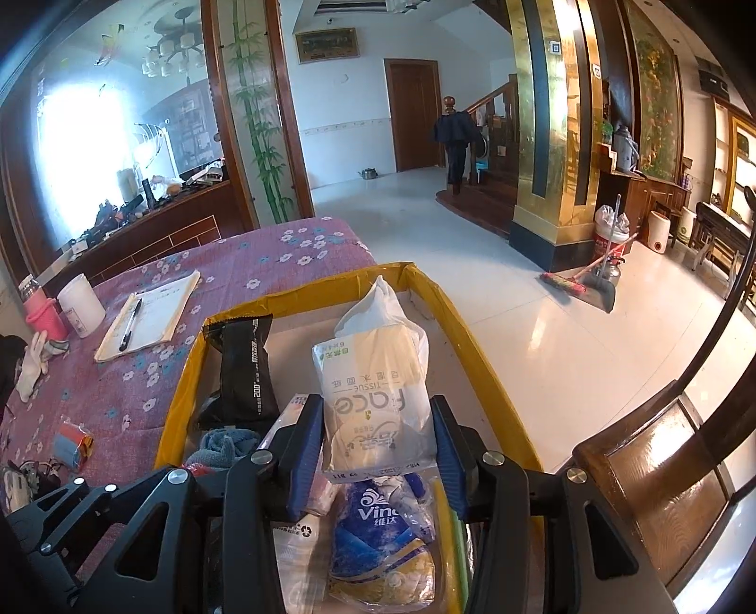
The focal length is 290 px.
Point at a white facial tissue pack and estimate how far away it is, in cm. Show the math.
Position in the image: (378, 388)
Edge pixels: (320, 383), (426, 374)
Span in the image = sqrt((426 - 320)^2 + (383 - 374)^2) = 106 px
True span ≈ 4.5 cm
Depth = focal length * true span / span in the image = 290 * 4.5 / 106 = 12.3 cm
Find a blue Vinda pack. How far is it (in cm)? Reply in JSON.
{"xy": [382, 523], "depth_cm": 11.7}
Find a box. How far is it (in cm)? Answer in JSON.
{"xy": [472, 340], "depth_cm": 18.5}
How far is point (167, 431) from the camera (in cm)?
16.6
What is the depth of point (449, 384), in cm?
20.5
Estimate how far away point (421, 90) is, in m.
3.450
